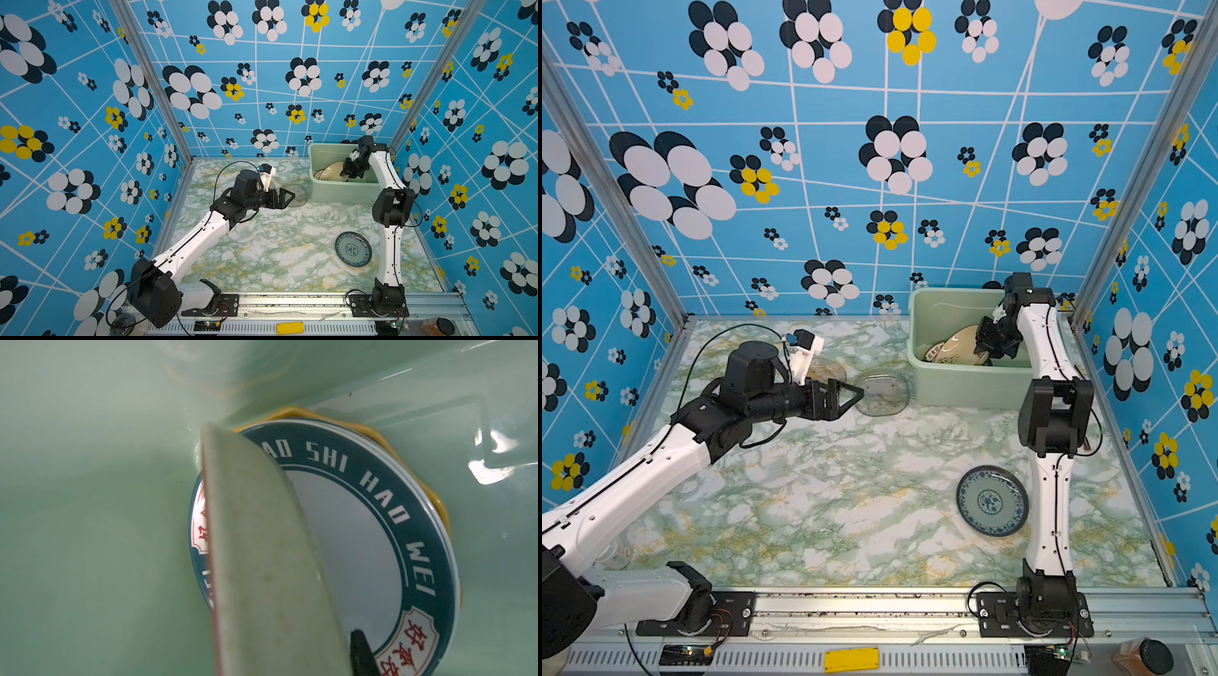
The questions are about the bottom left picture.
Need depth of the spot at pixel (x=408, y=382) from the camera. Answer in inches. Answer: 4.9 in
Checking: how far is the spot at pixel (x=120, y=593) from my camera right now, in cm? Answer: 18.3 cm
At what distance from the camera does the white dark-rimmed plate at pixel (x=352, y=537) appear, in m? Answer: 0.130 m
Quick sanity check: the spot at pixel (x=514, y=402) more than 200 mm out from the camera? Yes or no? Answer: no
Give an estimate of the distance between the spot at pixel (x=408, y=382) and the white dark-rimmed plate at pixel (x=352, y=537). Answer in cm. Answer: 8.5 cm
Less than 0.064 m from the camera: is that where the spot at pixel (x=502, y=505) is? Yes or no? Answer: no
